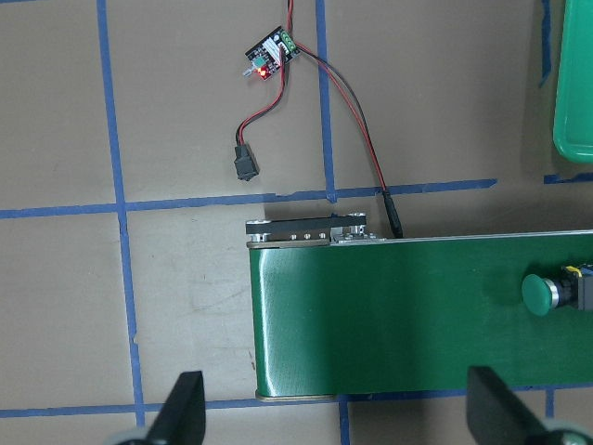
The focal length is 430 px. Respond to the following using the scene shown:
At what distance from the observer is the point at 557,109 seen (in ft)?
1.46

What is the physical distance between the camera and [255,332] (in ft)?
1.40

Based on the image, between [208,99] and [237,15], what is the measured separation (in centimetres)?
9.6

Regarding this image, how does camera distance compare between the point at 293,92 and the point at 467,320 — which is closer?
the point at 467,320

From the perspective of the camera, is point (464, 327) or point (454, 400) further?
point (454, 400)

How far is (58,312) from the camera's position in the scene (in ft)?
1.64

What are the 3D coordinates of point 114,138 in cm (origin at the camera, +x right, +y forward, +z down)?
(-20.3, 48.3, -9.4)

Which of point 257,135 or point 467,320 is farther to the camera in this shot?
point 257,135

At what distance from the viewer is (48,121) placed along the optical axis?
48.3 centimetres

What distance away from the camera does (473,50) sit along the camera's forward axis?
0.47 meters

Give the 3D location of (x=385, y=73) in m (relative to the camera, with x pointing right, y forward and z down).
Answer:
(0.097, 0.470, -0.162)

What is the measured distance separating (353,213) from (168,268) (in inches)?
8.65

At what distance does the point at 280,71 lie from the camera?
0.47 metres

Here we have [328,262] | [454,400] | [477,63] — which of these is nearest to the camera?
[328,262]

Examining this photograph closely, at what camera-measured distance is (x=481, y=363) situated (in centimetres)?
42.1

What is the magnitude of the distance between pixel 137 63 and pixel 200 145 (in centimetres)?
11.2

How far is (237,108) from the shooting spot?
47.6 centimetres

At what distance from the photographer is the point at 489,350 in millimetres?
420

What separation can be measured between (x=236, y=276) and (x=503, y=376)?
0.970 ft

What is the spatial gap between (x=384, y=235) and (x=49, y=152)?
1.275 ft

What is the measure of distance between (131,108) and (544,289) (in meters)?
0.46

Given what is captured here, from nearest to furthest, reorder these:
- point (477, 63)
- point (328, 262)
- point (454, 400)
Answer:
point (328, 262)
point (477, 63)
point (454, 400)

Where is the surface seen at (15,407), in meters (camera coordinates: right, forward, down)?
(-0.335, 0.511, 0.220)
